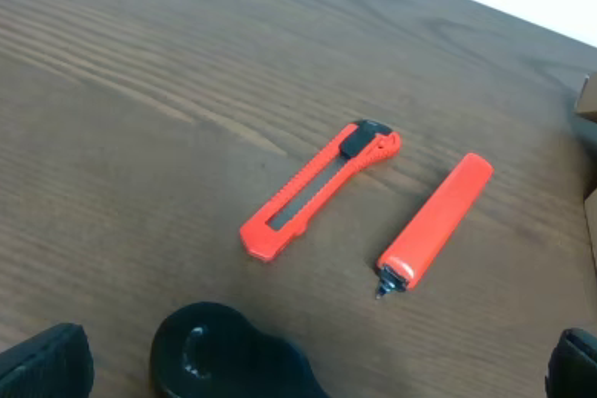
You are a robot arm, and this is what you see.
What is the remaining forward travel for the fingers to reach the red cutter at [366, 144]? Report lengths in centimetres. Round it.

Around 23 cm

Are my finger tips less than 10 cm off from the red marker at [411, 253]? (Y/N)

N

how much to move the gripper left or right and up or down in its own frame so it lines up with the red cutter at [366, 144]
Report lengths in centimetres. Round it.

Right 3 cm / down 5 cm

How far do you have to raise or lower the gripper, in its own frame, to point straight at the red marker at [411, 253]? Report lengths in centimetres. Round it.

Down 7 cm

